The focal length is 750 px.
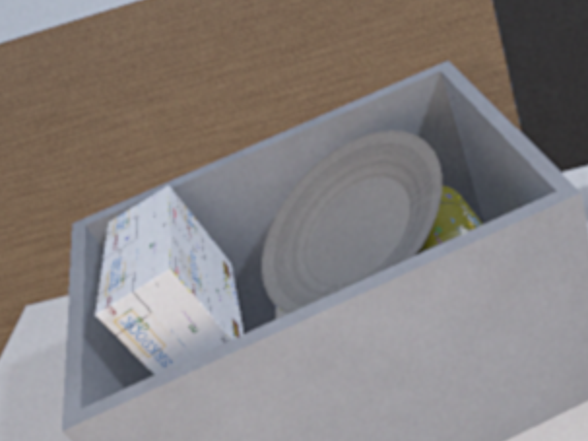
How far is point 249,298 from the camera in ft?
2.62

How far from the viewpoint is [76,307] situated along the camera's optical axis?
621mm

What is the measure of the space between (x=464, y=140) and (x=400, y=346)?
0.27 meters

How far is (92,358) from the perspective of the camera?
586mm

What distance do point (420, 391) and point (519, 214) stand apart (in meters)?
0.16

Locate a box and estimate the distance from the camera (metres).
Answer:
(165, 284), 0.562 metres

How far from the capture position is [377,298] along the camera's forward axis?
0.51 metres

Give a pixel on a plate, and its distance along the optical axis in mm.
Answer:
[352, 218], 659 mm

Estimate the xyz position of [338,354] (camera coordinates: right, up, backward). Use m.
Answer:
(0.031, -0.094, -0.530)

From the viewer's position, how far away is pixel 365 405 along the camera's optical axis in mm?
562

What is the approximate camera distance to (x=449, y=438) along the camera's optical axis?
1.982 feet

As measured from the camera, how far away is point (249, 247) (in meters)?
0.77

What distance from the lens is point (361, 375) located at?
1.790 ft

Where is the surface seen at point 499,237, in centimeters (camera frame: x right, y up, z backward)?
(14.1, -1.2, -50.4)
